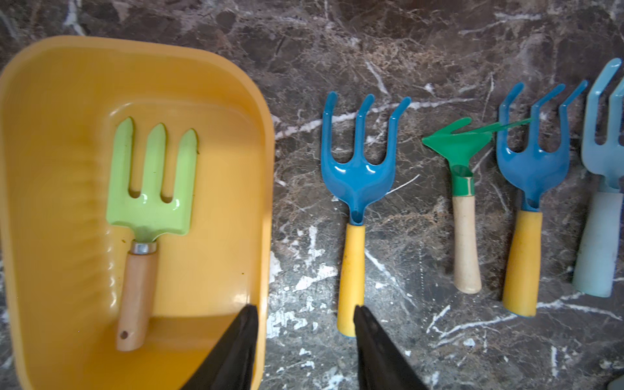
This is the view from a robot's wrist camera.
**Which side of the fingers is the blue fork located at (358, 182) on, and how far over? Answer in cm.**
Right 5.0 cm

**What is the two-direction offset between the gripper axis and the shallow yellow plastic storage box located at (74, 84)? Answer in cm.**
Left 16.5 cm, up 8.3 cm

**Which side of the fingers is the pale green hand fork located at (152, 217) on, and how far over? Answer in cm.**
Left 13.8 cm

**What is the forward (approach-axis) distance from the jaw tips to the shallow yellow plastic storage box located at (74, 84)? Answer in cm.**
11.1 cm

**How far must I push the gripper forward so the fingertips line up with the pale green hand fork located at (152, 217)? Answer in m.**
0.106 m

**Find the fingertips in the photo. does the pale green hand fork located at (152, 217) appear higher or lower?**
Higher

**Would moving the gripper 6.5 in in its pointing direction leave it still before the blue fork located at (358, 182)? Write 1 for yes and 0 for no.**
0

